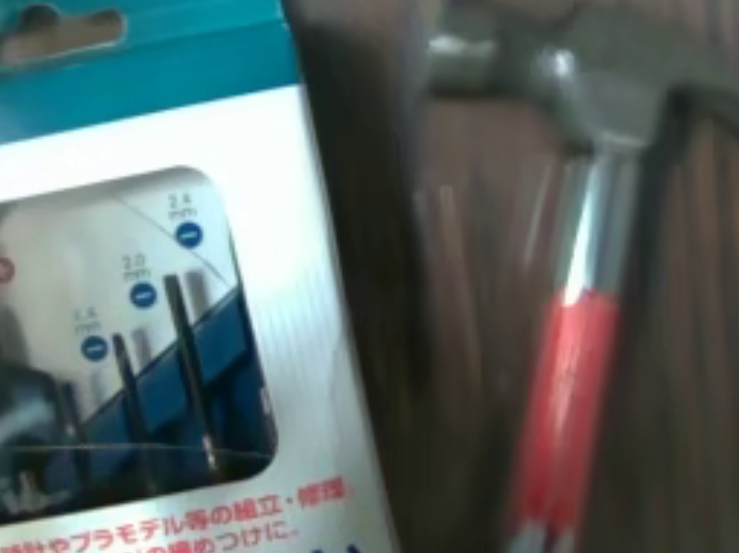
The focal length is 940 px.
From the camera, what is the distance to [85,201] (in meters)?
0.130

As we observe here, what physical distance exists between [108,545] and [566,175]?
94 millimetres

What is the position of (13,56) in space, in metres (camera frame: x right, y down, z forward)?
(-0.053, -0.033, 0.138)

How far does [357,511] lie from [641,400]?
5.7 cm

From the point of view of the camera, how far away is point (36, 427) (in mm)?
138

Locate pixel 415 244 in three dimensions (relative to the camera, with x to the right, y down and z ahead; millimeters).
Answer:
(8, -6, 160)

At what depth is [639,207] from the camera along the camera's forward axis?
161 mm

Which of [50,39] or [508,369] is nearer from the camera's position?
[50,39]

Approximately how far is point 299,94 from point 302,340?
35 millimetres

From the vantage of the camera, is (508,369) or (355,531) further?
(508,369)

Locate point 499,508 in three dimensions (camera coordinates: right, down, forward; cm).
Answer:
(2.3, 4.1, 17.0)

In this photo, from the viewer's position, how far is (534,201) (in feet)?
0.525

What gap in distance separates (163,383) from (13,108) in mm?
44

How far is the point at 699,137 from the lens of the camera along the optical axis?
159mm

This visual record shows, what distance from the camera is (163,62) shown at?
0.125 meters

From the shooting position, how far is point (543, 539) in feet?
0.534

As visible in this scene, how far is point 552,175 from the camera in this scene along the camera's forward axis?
0.159 metres

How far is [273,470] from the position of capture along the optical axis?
0.460 feet

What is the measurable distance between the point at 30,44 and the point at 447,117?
0.218 ft

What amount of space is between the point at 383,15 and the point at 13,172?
0.064 metres

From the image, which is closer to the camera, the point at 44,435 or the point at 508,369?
the point at 44,435
